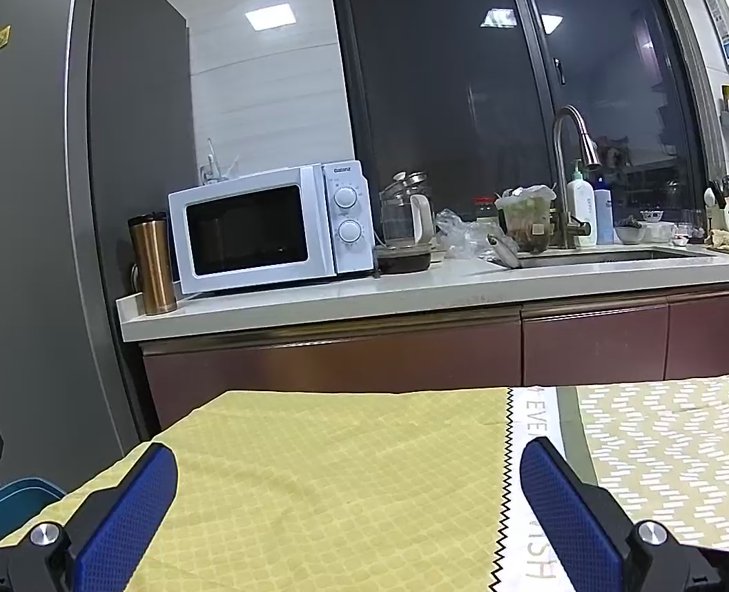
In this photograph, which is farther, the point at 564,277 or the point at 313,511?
the point at 564,277

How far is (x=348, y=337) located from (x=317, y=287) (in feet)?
0.548

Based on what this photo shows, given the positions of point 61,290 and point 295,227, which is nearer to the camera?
point 61,290

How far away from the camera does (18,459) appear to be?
0.693 meters

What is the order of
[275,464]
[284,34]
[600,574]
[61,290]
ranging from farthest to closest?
1. [284,34]
2. [61,290]
3. [275,464]
4. [600,574]

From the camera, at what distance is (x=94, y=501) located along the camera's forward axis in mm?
70

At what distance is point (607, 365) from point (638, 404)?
415 mm

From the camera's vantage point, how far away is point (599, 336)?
0.706m

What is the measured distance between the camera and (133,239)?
0.761m

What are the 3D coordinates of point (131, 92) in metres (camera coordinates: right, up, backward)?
(-0.551, 0.504, -0.828)

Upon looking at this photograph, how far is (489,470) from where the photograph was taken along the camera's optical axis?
0.309 m

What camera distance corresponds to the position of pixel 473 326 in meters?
0.717

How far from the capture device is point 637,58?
1.267 m

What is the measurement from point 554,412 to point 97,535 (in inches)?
15.64

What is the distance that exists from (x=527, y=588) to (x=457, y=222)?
3.551 ft

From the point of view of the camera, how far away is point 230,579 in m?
0.209

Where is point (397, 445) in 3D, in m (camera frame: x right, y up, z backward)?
(0.031, -0.135, -0.367)

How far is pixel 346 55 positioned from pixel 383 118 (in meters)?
0.246

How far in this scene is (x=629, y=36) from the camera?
1249mm

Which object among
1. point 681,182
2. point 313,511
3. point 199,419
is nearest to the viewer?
point 313,511

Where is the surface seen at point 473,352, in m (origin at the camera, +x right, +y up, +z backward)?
(0.193, -0.098, -0.724)

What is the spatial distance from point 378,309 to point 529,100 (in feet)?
3.535

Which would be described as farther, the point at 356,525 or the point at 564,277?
the point at 564,277
